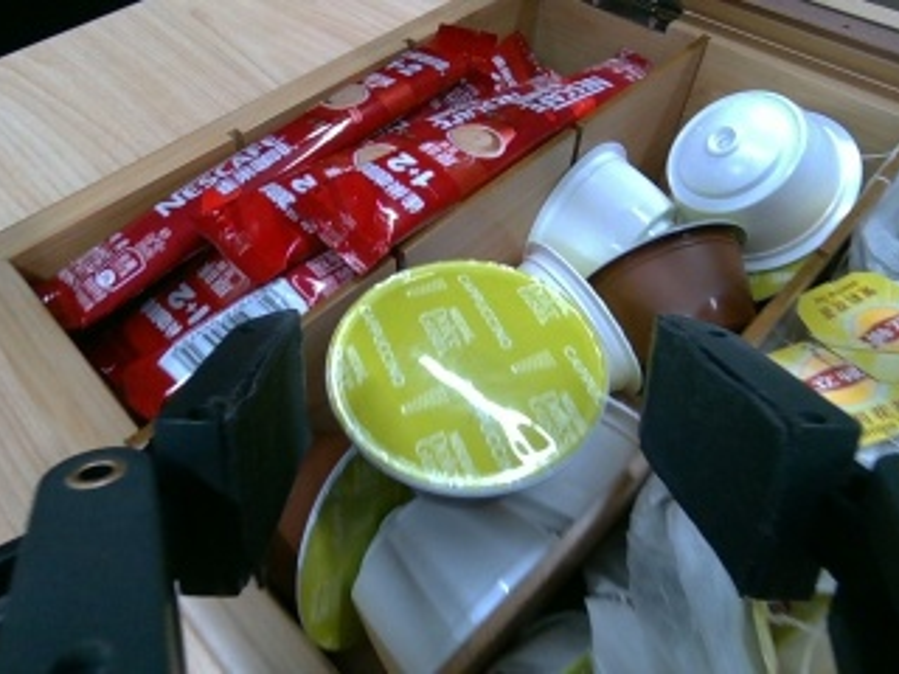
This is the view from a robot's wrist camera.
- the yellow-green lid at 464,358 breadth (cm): 4.9
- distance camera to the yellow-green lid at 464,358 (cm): 11.4
